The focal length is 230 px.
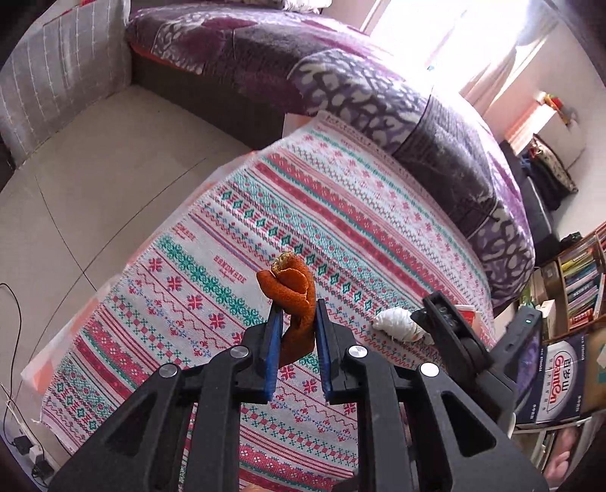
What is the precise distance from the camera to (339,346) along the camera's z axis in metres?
0.08

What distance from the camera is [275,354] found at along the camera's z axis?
8.0 cm

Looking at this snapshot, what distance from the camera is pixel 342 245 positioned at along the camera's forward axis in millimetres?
286

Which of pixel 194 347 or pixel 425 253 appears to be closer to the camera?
pixel 194 347

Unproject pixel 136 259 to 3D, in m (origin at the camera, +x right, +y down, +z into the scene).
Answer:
(-0.166, 0.009, 0.198)

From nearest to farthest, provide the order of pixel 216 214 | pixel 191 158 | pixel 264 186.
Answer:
pixel 216 214, pixel 264 186, pixel 191 158

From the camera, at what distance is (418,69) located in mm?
885

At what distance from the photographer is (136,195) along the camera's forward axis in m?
0.49

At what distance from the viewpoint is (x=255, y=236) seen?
251mm

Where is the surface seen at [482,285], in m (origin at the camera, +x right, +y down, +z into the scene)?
(0.383, 0.073, 0.371)

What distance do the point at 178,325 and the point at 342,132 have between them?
402 millimetres

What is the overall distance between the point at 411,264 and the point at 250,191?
239mm

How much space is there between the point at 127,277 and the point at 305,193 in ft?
0.77

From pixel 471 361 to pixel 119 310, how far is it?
296mm

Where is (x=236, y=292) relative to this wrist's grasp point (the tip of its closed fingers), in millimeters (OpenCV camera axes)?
(-61, 7, 91)

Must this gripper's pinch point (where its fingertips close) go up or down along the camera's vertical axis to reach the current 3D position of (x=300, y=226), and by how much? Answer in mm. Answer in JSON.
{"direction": "up", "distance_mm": 63}

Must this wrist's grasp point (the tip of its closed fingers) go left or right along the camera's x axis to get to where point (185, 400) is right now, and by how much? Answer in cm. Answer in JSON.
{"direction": "left", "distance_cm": 3.7}

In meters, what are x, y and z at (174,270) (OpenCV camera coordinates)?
(-0.123, 0.020, 0.208)

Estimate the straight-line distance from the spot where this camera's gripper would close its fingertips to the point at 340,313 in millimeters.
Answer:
132

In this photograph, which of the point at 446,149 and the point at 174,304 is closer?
the point at 174,304

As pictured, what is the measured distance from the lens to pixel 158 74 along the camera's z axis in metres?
0.55

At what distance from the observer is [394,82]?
44.6 centimetres

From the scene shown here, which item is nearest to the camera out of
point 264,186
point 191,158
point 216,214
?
point 216,214

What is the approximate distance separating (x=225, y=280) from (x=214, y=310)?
3.3cm

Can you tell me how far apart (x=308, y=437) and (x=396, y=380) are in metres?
0.19

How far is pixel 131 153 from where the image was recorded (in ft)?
1.72

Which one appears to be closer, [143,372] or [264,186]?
[143,372]
